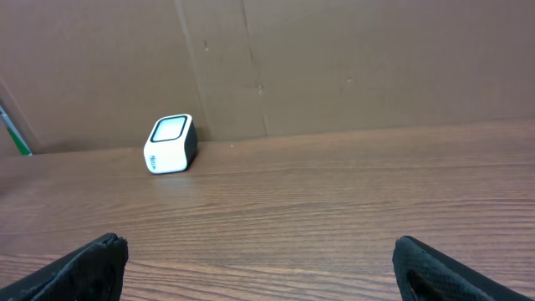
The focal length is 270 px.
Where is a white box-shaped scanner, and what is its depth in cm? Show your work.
Pixel: (170, 150)
Opposite edges: (144, 146), (197, 141)
Apparent size = sqrt((197 - 144)^2 + (146 - 141)^2) = 53 px
Actual size ≈ 11.2 cm
Depth = focal length * actual size / apparent size = 270 * 11.2 / 53 = 57.1 cm
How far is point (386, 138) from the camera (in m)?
0.546
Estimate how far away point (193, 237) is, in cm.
38.0
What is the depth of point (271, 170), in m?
0.508
